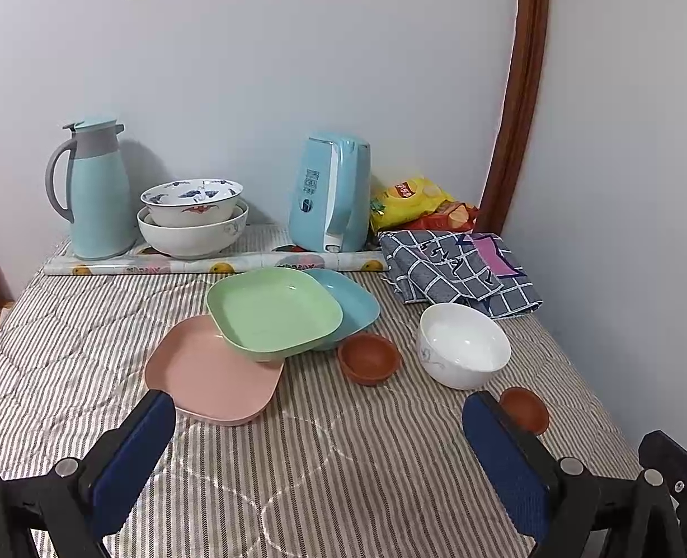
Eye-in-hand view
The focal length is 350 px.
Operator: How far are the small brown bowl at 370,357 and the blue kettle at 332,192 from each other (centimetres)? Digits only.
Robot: 27.3
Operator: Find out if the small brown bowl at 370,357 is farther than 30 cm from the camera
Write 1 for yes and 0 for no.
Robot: 1
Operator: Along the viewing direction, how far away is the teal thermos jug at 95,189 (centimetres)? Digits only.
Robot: 44.1
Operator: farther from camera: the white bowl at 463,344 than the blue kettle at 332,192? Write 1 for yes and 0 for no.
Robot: 0
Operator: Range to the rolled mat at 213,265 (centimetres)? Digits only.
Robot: 50.6
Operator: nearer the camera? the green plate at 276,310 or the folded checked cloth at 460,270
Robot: green plate
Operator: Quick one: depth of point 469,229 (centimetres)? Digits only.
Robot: 60.7
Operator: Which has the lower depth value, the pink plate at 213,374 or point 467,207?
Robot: pink plate at 213,374
